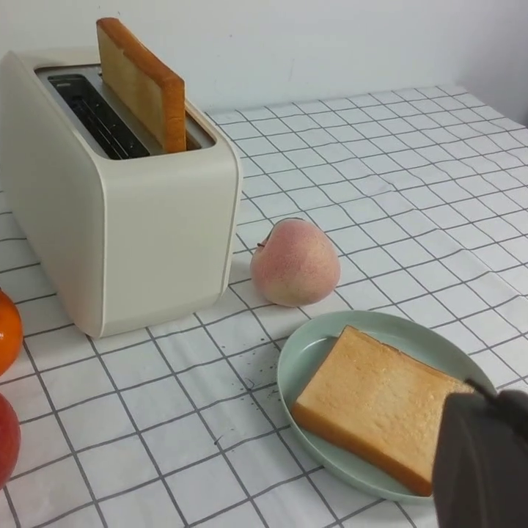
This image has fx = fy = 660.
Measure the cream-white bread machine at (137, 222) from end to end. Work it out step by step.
True size: about 24.4 cm
Edge pixels: (75, 48), (172, 318)
Size in pixels = sqrt((172 - 75)^2 + (318 - 48)^2) = 287 px
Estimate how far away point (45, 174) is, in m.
0.51
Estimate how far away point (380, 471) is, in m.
0.48
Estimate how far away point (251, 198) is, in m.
0.75
